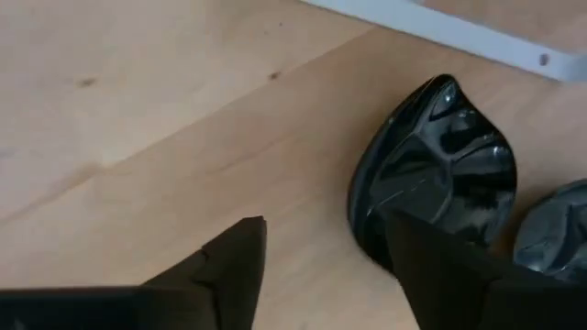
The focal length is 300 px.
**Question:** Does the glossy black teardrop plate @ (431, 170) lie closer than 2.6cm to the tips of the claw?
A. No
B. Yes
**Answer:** A

